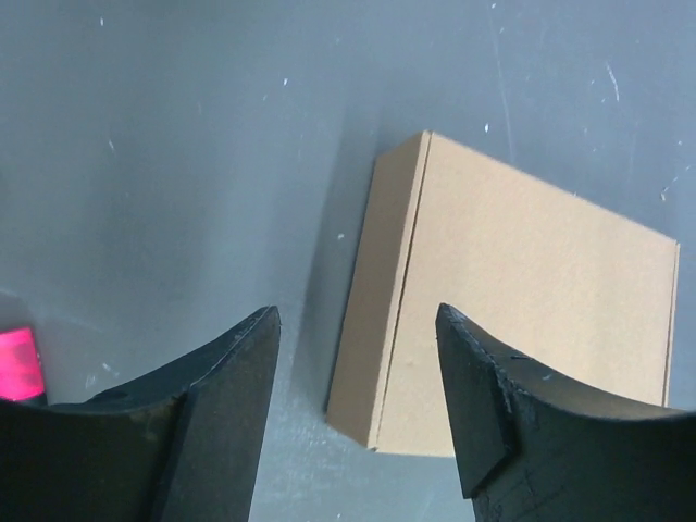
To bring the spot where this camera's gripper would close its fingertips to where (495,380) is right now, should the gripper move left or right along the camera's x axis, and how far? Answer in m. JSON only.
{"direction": "right", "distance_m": 0.028}

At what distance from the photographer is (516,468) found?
75 millimetres

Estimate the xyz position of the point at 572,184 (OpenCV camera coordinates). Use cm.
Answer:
(20.0, -7.1, 38.6)

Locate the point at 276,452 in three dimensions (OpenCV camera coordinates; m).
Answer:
(-0.048, 0.119, 0.263)

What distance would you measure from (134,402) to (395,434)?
0.184 metres

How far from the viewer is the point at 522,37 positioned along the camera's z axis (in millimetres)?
367

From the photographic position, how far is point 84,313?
22.2 cm

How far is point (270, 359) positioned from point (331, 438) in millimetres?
167

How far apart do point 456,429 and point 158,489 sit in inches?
3.24

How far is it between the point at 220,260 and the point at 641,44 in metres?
0.481

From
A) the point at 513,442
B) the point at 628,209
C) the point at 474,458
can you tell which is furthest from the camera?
the point at 628,209

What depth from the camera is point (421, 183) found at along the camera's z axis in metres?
0.244

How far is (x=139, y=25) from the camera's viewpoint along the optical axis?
0.786 feet

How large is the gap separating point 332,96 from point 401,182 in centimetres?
8.5

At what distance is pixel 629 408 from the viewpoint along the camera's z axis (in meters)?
0.065

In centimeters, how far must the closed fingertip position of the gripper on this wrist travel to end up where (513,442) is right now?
8.0

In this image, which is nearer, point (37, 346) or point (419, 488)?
point (37, 346)

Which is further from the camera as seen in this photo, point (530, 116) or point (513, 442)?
point (530, 116)

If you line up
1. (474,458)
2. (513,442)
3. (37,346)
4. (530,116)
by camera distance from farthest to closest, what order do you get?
(530,116), (37,346), (474,458), (513,442)

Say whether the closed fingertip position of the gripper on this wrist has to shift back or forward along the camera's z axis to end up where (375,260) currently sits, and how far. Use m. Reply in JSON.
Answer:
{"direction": "forward", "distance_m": 0.113}

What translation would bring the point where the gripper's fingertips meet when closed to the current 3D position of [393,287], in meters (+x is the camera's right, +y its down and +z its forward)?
(0.021, -0.005, 0.086)

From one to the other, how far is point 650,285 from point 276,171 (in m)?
0.295

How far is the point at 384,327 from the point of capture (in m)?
0.233

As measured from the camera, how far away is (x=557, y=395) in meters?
0.073

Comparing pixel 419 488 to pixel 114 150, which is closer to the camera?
pixel 114 150

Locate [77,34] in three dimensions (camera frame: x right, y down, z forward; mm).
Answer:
(-149, -123, 227)

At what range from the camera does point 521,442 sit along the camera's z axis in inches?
2.84
